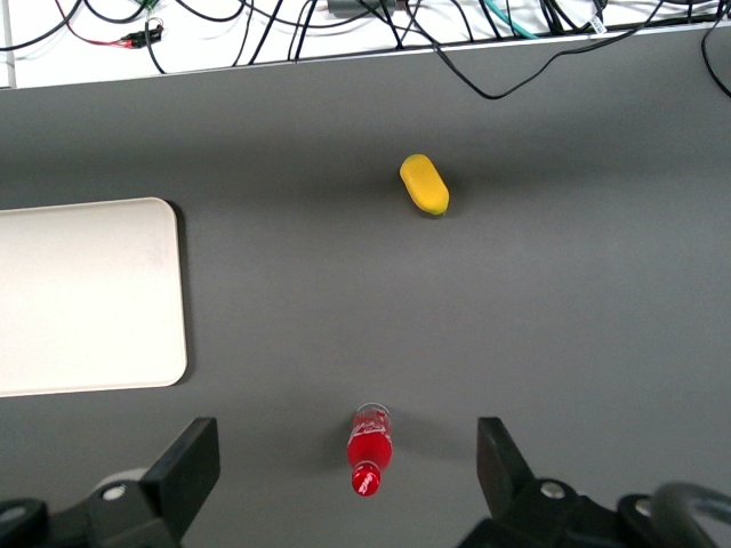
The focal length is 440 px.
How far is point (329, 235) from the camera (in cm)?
61.5
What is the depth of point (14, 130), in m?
0.634
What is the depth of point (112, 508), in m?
0.091
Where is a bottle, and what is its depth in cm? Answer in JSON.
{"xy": [369, 444], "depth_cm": 48.6}
